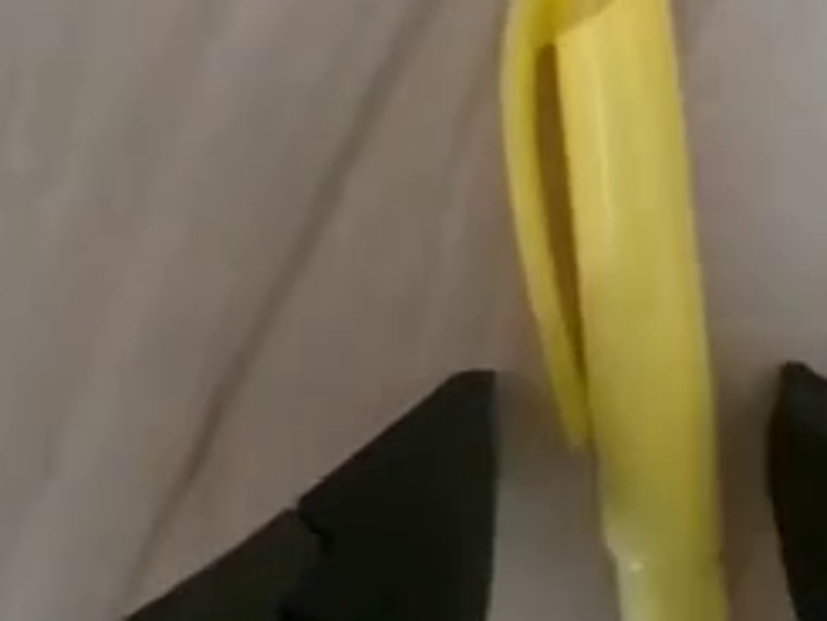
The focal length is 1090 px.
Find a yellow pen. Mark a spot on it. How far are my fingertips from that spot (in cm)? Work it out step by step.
Where the fingertips would meet: at (626, 411), depth: about 10.9 cm
Yellow pen: at (616, 224), depth: about 9.2 cm
Ahead = object depth - fingertip depth = 9.2 - 10.9 = -1.7 cm
Right of the fingertips: about -0.2 cm
Down from the fingertips: about -1.9 cm
Straight-line distance = sqrt(ahead^2 + right^2 + down^2) = sqrt((-1.7)^2 + (-0.2)^2 + (-1.9)^2) = 2.6 cm
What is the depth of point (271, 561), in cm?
6.6
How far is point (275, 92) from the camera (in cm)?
10.8
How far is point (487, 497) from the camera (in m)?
0.092
